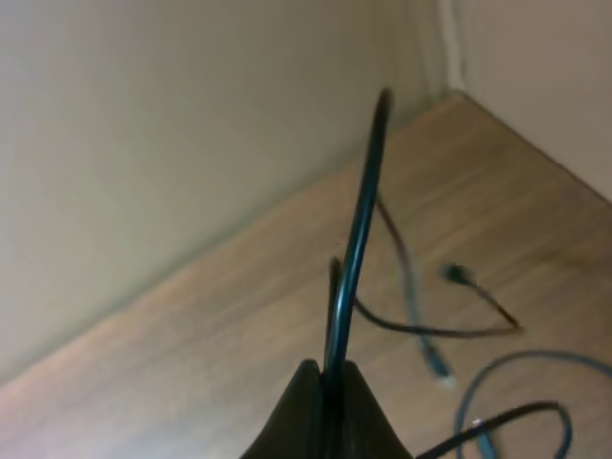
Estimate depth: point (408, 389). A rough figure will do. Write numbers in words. Thirty-eight centimetres
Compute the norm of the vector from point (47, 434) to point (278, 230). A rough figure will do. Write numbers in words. Thirty-eight centimetres
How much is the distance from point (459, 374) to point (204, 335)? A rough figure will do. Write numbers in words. Twenty-nine centimetres
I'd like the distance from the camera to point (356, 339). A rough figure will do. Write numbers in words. Forty-two centimetres
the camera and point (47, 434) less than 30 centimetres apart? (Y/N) N
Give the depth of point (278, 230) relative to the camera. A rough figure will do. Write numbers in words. Fifty-four centimetres
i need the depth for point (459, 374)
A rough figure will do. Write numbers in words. Thirty-six centimetres
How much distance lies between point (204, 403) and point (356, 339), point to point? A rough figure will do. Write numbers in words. Eighteen centimetres
